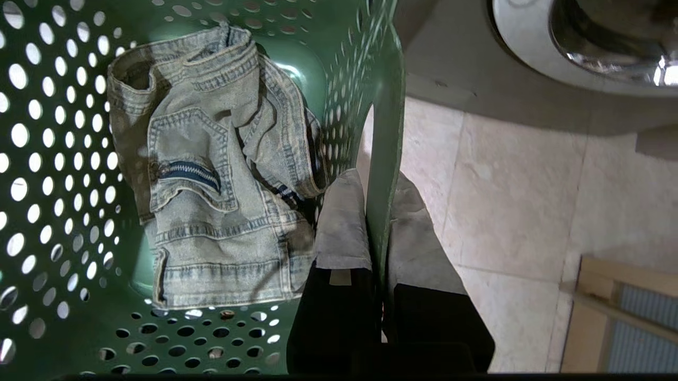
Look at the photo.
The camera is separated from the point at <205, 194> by 28.9 cm.
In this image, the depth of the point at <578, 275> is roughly 90.2 cm.
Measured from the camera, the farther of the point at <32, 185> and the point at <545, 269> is the point at <545, 269>.
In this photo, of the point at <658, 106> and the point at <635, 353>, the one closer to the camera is the point at <658, 106>.
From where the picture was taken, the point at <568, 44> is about 42.6 cm away.
